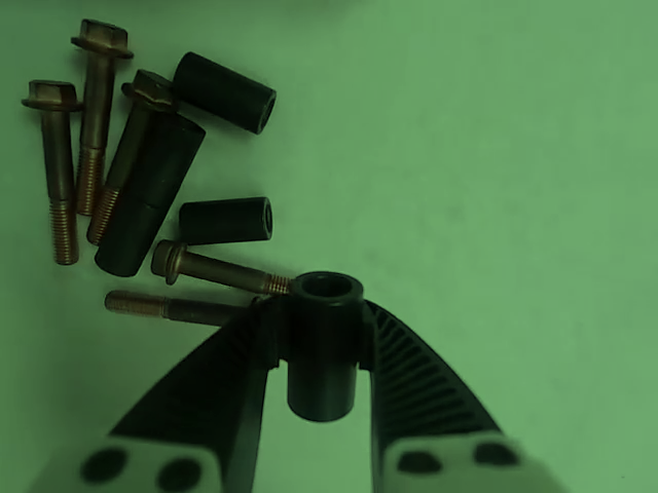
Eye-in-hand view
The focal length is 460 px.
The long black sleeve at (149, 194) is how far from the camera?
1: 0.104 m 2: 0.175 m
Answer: 2
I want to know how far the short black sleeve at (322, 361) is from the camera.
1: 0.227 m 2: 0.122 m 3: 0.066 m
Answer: 2
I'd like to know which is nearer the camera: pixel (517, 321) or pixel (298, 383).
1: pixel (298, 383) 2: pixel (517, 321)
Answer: 1
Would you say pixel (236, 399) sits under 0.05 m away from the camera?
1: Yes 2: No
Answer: 2
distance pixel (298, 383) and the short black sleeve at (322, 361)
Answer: 0.011 m
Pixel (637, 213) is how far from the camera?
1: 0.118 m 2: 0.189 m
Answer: 2
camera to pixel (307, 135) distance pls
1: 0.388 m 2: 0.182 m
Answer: 2
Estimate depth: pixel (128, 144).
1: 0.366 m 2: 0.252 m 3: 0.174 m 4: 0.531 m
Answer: 3
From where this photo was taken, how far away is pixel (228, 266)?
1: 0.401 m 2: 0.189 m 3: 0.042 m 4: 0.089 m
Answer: 2
